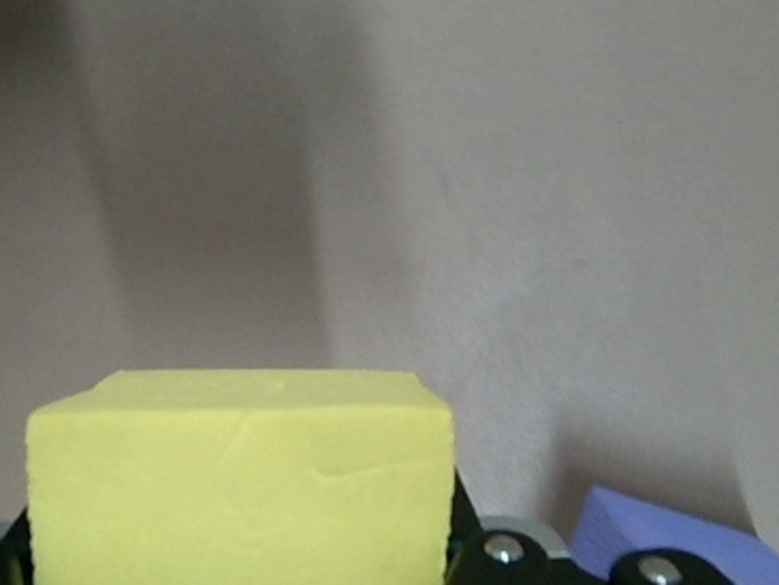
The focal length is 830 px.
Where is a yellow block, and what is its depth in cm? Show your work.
Location: (235, 524)
Edge pixels: (33, 525), (447, 525)
Span in pixels = 447 - 33 = 414 px
Physical span: about 5.6 cm
Distance from the camera = focal length * physical span / span in pixels = 830 * 5.6 / 414 = 11.2 cm
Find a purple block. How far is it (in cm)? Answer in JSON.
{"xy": [615, 528], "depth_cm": 25.1}
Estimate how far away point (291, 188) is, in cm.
28.8
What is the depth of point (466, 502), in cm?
13.0
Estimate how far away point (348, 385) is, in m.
0.128
